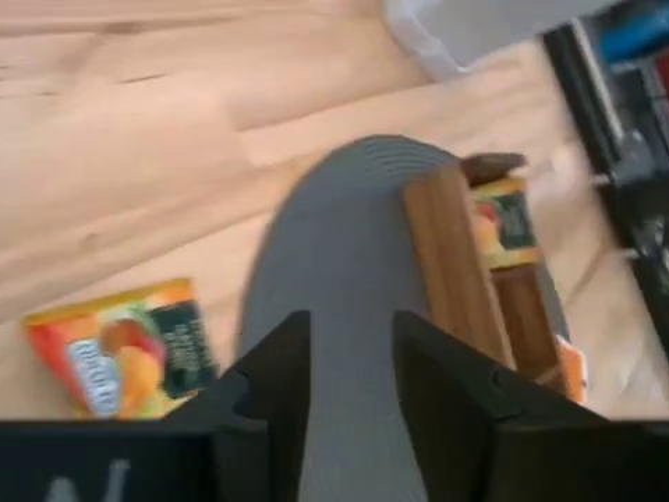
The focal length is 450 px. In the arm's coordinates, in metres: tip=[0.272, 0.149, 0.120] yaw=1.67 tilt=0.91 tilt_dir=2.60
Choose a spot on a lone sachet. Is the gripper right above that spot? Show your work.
Lone sachet: pixel (121, 366)
Where the gripper would land: (170, 370)
Offset right in the image ≈ -0.022 m
Offset up in the image ≈ 0.000 m
Image right, in the arm's axes = (cos(yaw), sin(yaw)) = (cos(1.67), sin(1.67)) = (-0.099, 0.995)
Image up, in the arm's axes = (-sin(yaw), cos(yaw)) = (-0.995, -0.099)
Move = offset right × image right + offset up × image up = -0.022 × (-0.099, 0.995) + 0.000 × (-0.995, -0.099) = (0.002, -0.022) m
New position = tip + move = (0.272, 0.149) + (0.002, -0.022) = (0.274, 0.127) m
Distance to move = √(0.002² + (-0.022)²) = 0.022 m
Lined up (within 0.02 m)? 0.022 ≥ 0.02, so no
